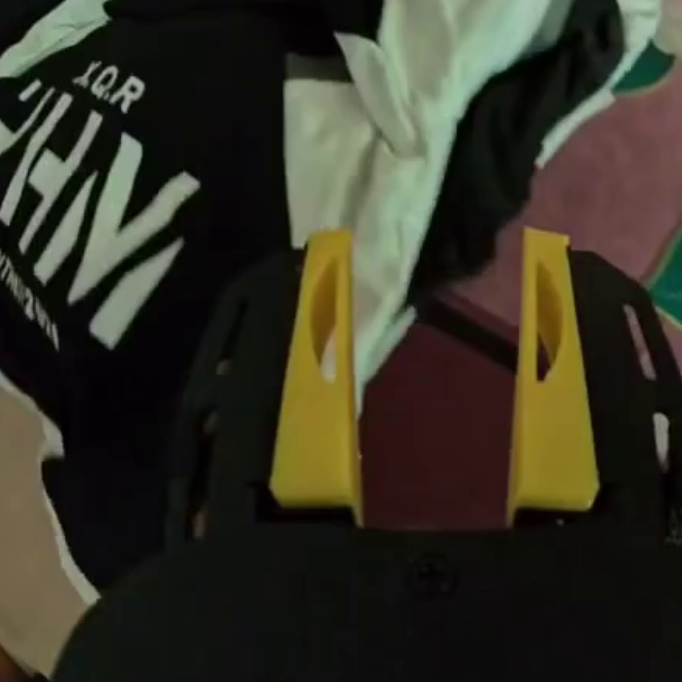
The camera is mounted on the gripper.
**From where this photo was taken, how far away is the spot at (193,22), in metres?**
It's roughly 0.281 m from the lens.

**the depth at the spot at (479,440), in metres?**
Roughly 0.245 m.

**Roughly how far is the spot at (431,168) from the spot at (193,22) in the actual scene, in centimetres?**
Around 23.5 cm.

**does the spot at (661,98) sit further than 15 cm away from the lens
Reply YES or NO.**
YES

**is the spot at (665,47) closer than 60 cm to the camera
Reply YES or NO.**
YES

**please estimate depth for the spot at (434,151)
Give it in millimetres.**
It's 230 mm away.

